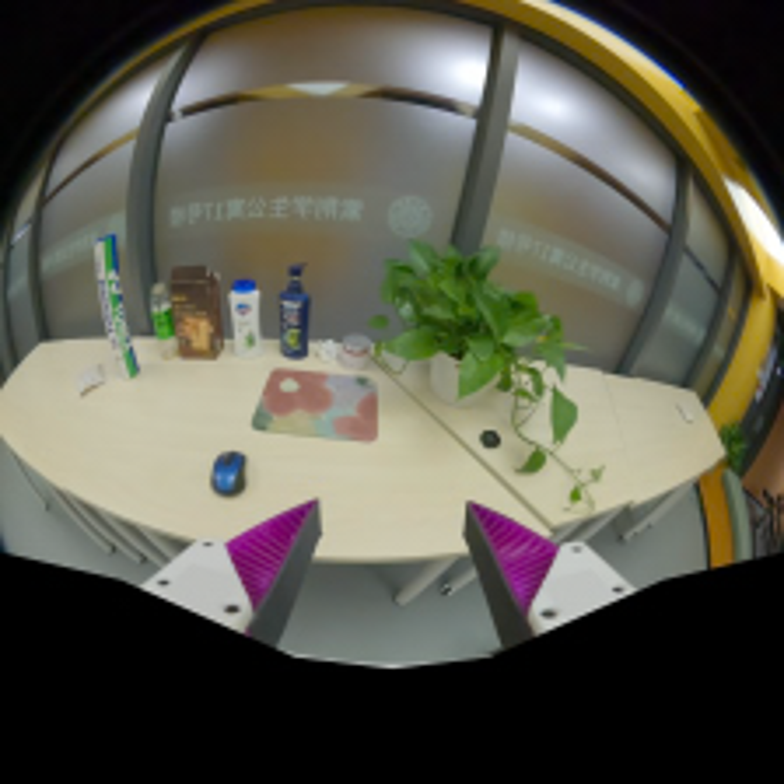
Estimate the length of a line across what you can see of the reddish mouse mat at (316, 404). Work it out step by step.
Real size ≈ 25.4 cm
Edges: (262, 399), (377, 410)
Size in pixels = √((377 − 262)² + (410 − 399)²) = 116 px
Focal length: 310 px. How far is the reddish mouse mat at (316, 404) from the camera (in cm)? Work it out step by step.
Depth = focal length × real size / size in pixels = 310 × 25.4 / 116 = 67.9 cm
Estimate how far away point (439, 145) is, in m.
0.61
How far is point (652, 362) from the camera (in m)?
1.19
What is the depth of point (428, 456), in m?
0.59
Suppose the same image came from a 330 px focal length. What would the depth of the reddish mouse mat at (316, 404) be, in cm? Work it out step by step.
Depth = focal length × real size / size in pixels = 330 × 25.4 / 116 = 72.3 cm
